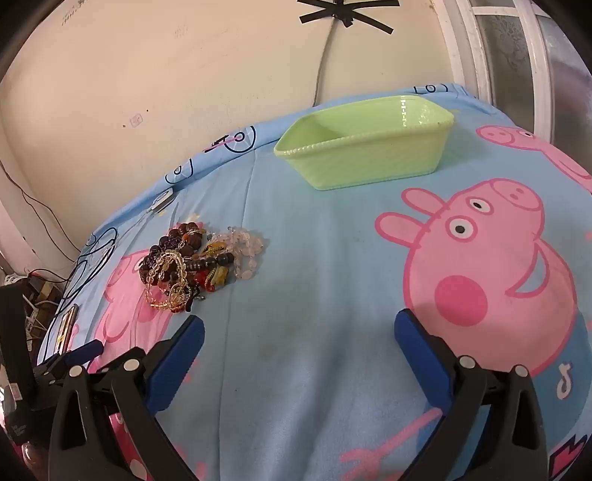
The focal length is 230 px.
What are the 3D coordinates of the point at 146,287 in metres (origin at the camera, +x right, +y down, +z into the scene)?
(-0.165, 0.050, 0.211)

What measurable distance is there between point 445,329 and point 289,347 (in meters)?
0.087

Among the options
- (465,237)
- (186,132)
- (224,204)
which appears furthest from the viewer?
(186,132)

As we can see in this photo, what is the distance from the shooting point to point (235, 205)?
27.7cm

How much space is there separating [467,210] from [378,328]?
0.377ft

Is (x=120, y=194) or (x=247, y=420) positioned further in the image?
(x=120, y=194)

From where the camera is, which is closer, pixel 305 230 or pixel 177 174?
pixel 305 230

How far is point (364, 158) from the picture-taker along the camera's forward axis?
18.0 centimetres

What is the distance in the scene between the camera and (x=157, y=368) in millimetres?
61

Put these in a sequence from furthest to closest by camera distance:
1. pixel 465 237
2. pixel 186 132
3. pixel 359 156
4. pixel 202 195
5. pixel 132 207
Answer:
pixel 132 207 → pixel 186 132 → pixel 202 195 → pixel 359 156 → pixel 465 237

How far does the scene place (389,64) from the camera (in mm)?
362

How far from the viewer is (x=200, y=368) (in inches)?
5.01

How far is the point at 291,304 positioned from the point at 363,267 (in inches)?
2.05

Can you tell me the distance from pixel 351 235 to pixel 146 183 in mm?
555

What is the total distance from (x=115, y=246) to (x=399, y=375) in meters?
0.556

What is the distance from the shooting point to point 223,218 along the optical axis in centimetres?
26.5

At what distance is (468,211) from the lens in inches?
5.40

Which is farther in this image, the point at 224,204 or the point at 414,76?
the point at 414,76

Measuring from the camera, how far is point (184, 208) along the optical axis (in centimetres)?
35.1

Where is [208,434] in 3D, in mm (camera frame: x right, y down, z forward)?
(-52, 113, 91)

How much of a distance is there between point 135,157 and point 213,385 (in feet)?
1.849

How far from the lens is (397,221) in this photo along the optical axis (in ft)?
0.524

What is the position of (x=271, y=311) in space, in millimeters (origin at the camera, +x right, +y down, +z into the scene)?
(-16, 46, 143)
